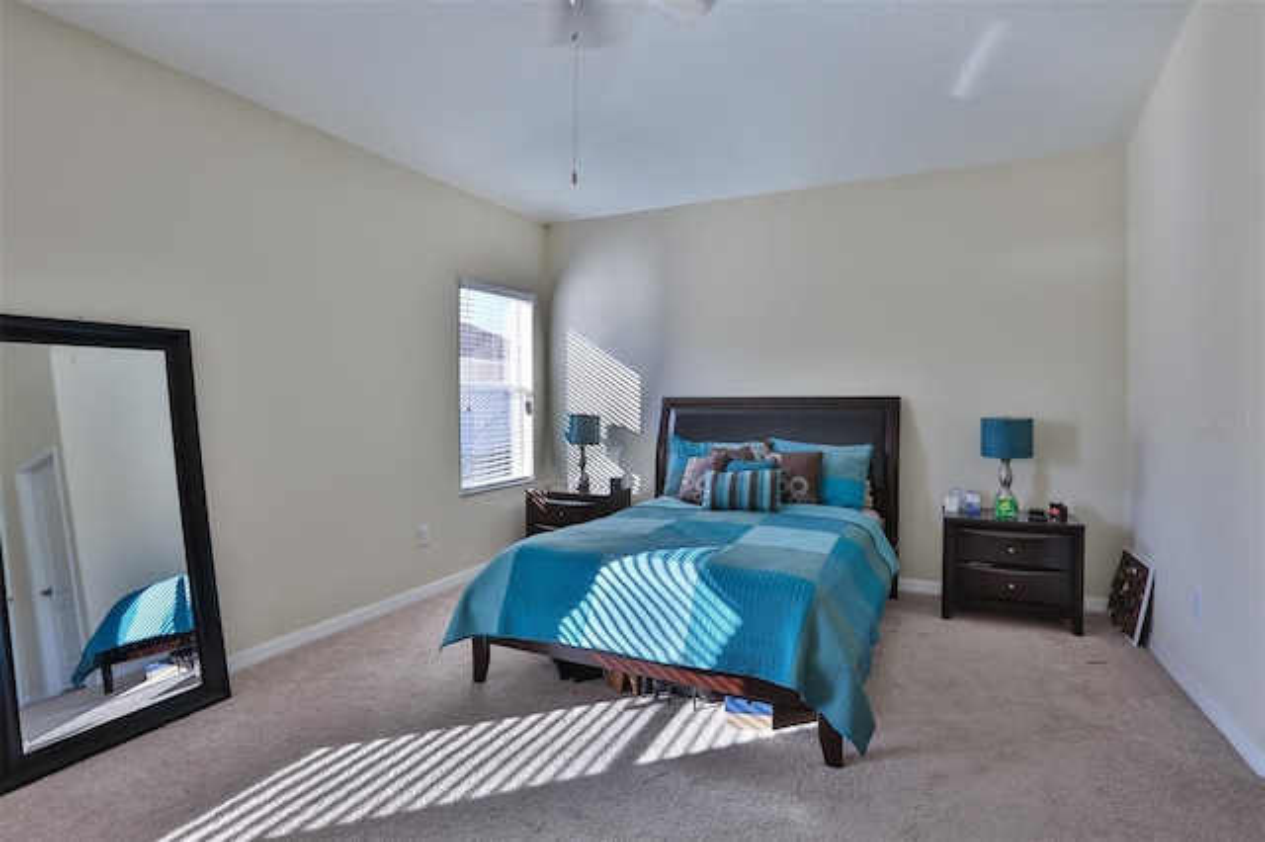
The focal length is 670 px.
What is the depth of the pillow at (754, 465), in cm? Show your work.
Endpoints: (727, 465), (777, 465)
True span ≈ 29.2 cm
Apparent span = 777 − 727 = 50 px
Depth = focal length × true span / apparent span = 670 × 29.2 / 50 = 391.3 cm
